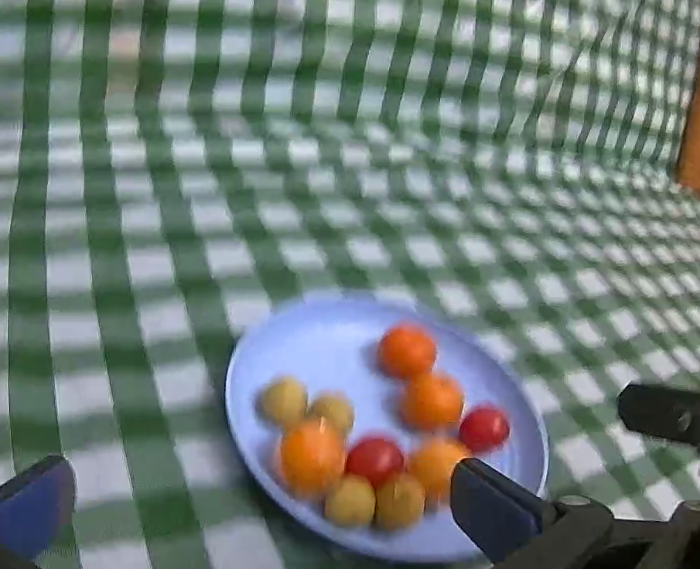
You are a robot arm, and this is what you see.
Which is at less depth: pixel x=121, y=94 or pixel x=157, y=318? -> Pixel x=157, y=318.
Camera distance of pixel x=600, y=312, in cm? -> 53.5 cm.
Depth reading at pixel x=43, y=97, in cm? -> 52.0 cm.
